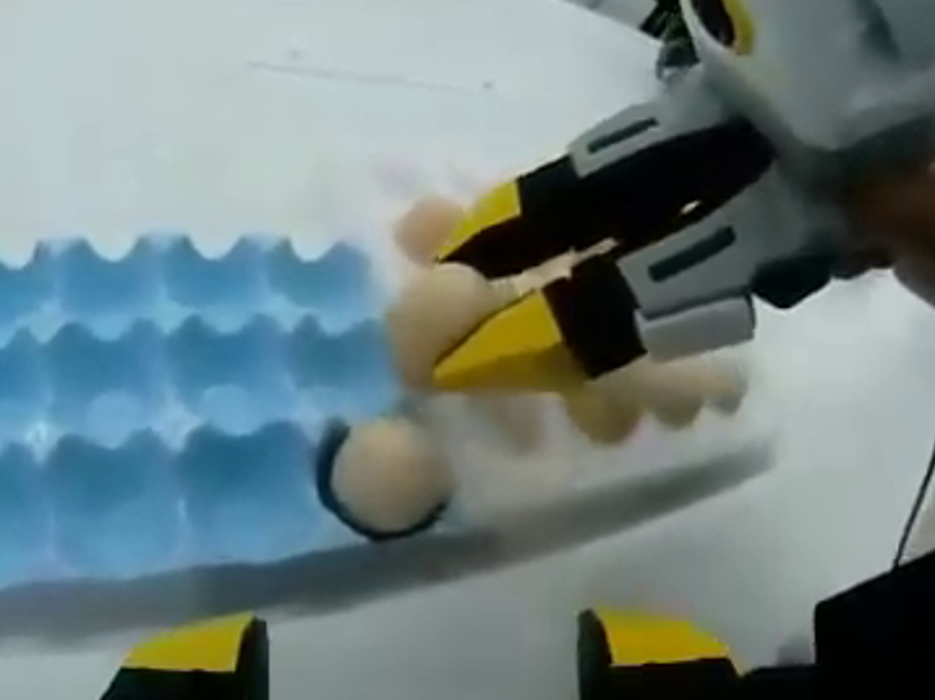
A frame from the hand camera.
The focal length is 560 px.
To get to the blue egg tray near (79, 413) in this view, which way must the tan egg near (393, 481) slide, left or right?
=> left
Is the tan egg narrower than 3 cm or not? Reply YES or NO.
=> NO
